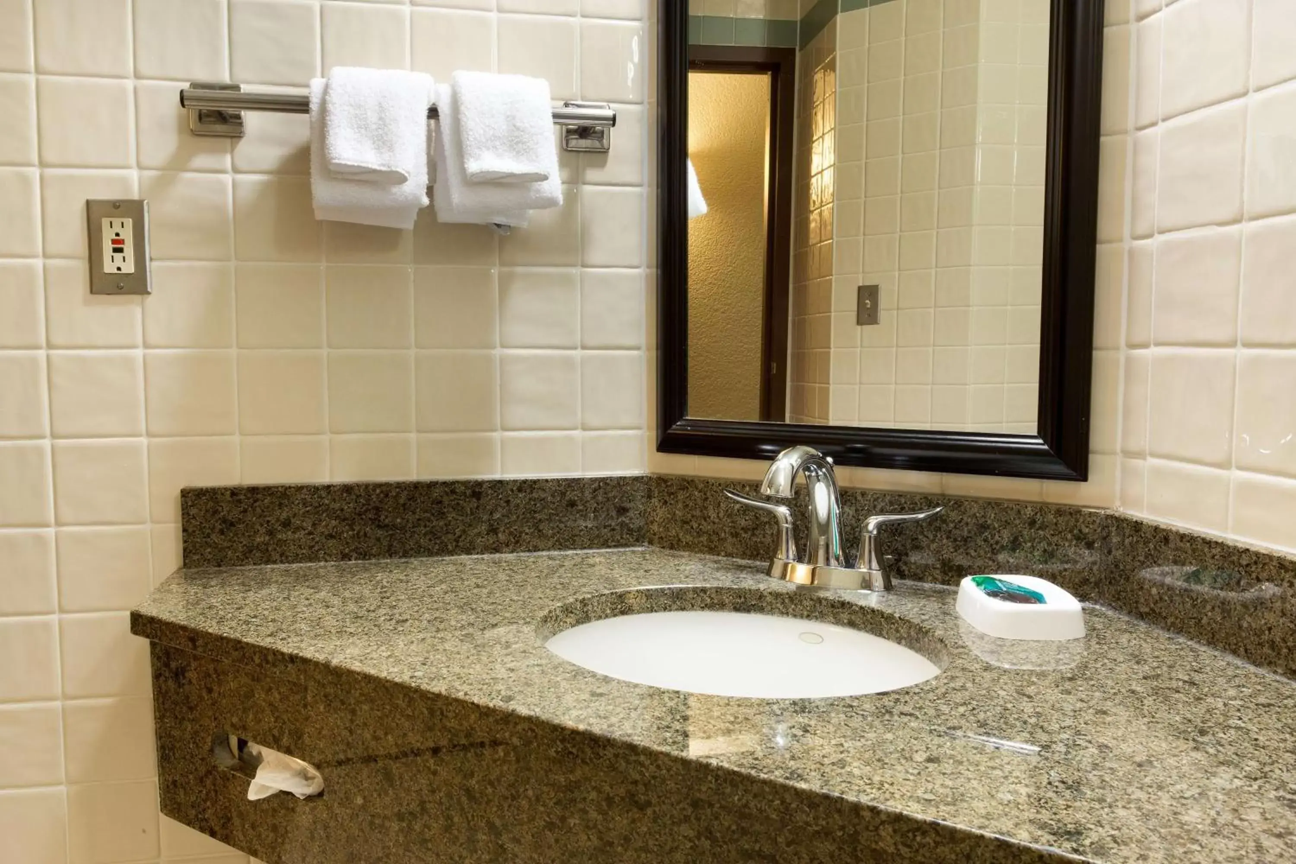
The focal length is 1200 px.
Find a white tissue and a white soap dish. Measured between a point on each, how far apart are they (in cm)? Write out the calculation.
White tissue: pixel (281, 775), depth ≈ 124.7 cm
White soap dish: pixel (1023, 615), depth ≈ 121.9 cm
Gap in the image plane ≈ 77.9 cm
Depth gap = 124.7 − 121.9 = 2.8 cm
Total distance = √(gap in the image plane² + depth gap²) = √(77.9² + 2.8²) = 78.0 cm
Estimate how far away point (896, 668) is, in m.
1.274
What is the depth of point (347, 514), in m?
1.545
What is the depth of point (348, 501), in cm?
154.4
